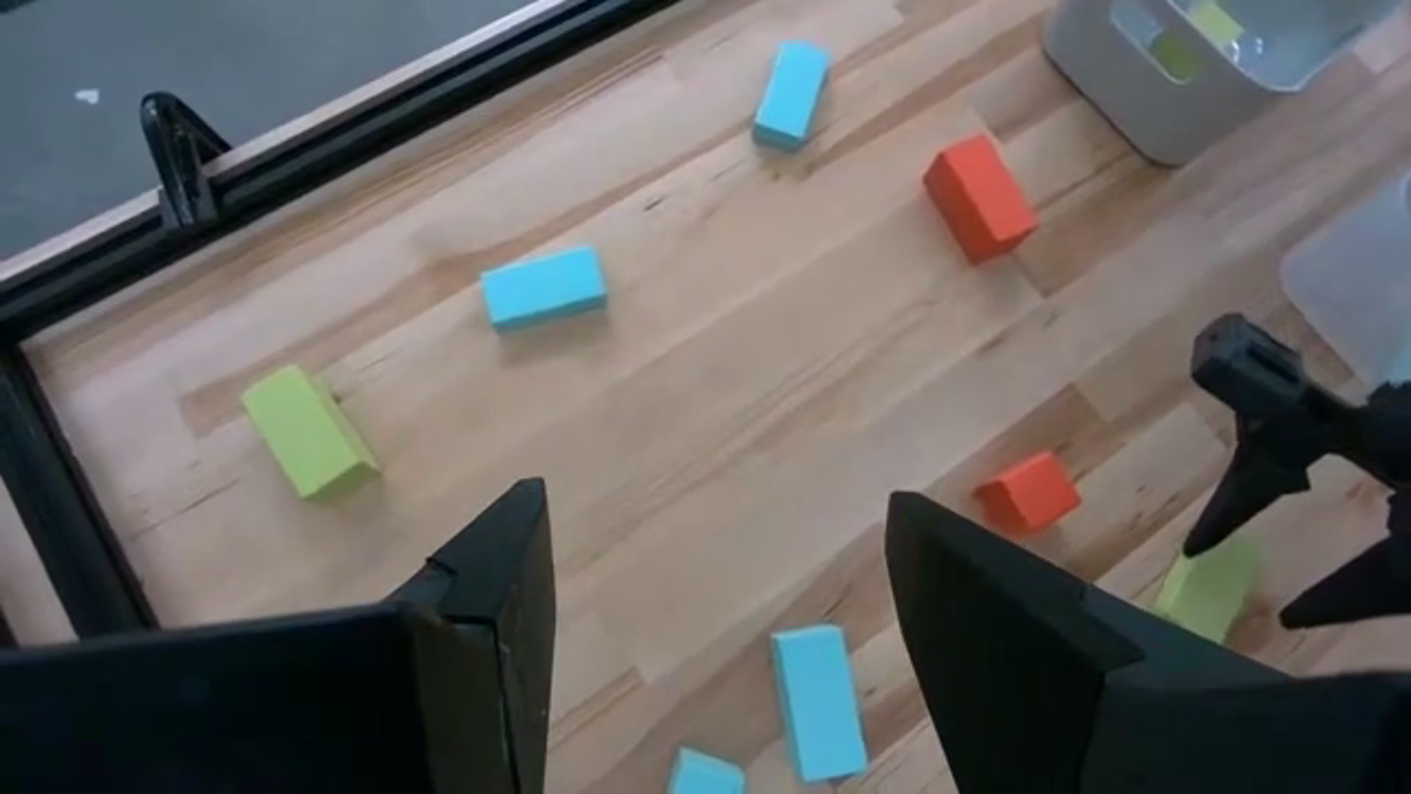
Operator: Of the light blue block at pixel (x=810, y=664) and the cube at pixel (x=1026, y=497), how many sit further left in the photo than the cube at pixel (x=1026, y=497): none or one?
A. none B. one
Robot: B
Operator: If a cloth were dragged sideways across the view toward the left, which would be the final one it met, the blue bar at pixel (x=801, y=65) or the lime green block at pixel (x=300, y=422)?
A. the blue bar B. the lime green block
Robot: B
Operator: If some code reports x(the lime green block at pixel (x=300, y=422)) < x(the light blue block at pixel (x=810, y=664)) for this photo, which way across the image, right or left, does its x-axis run?
A. right B. left
Robot: A
Operator: Pushing a blind up over this picture from the bottom, which disappears first: the cube at pixel (x=1026, y=497) or the blue bar?
A. the blue bar B. the cube
Robot: B
Operator: In a mirrored copy of the camera image, which side of the cube at pixel (x=1026, y=497) would the blue bar appear on: left or right?
A. left B. right
Robot: B
